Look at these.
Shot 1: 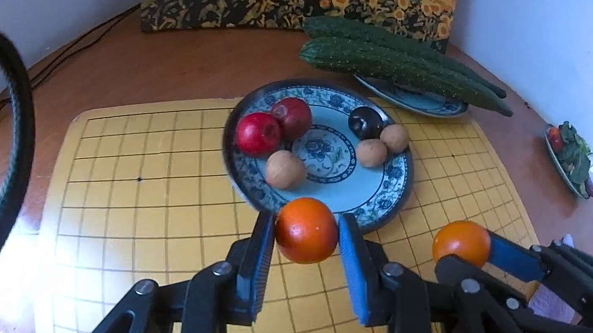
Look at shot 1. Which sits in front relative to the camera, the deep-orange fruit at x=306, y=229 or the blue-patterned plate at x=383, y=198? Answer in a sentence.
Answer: Between the deep-orange fruit at x=306, y=229 and the blue-patterned plate at x=383, y=198, the one closer to the camera is the deep-orange fruit.
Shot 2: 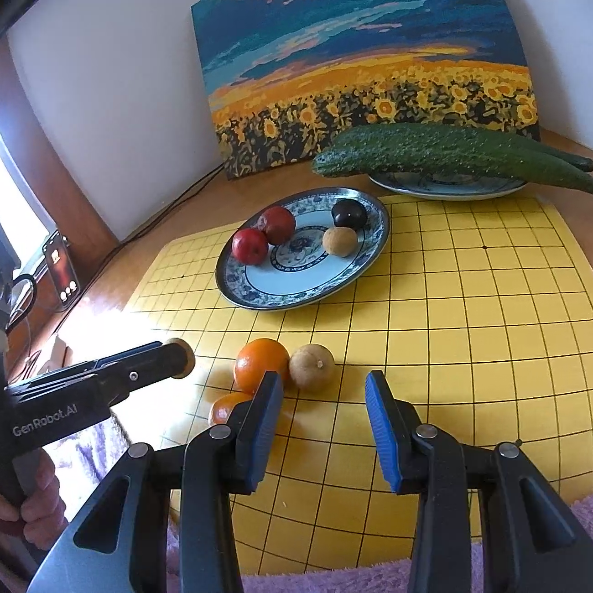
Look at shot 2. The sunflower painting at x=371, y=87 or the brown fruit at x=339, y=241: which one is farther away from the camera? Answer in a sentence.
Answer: Between the sunflower painting at x=371, y=87 and the brown fruit at x=339, y=241, the more distant from the lens is the sunflower painting.
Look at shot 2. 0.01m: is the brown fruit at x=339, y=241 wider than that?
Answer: Yes.
